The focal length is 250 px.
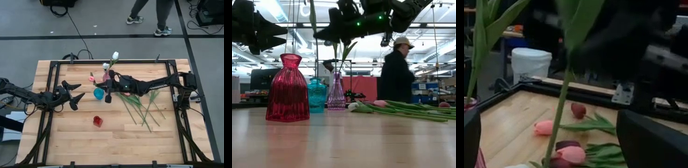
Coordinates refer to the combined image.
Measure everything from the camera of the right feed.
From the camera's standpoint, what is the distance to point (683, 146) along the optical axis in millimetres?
78

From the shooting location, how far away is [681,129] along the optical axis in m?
0.660

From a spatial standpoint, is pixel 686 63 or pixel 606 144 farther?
pixel 606 144

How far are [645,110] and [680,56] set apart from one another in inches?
20.27

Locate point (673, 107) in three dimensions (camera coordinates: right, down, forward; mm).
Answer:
(259, 63, 744)

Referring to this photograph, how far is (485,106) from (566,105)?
0.232 metres

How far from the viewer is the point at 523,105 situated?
69.9 cm

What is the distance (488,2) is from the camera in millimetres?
244

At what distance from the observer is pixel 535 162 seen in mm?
448

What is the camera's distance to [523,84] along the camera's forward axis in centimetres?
81.3

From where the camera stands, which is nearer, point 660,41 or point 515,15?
point 660,41

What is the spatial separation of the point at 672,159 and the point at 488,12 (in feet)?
0.729

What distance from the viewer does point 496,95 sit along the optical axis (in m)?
0.701

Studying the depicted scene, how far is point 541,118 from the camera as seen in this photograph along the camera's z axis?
0.628 m

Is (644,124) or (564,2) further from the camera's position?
(564,2)

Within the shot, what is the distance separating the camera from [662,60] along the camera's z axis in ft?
0.761

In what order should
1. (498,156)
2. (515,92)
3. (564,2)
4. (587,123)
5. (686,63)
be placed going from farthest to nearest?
(515,92) → (587,123) → (498,156) → (686,63) → (564,2)

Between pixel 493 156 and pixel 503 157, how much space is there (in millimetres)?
17

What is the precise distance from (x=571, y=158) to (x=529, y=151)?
96 millimetres

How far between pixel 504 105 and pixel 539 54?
208.3cm

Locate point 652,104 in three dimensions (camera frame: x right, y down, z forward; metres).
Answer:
(0.209, 0.056, 0.752)

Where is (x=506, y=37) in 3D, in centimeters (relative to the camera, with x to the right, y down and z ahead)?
(-89.9, -60.2, 313.6)

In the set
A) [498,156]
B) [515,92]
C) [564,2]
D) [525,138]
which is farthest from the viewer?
[515,92]
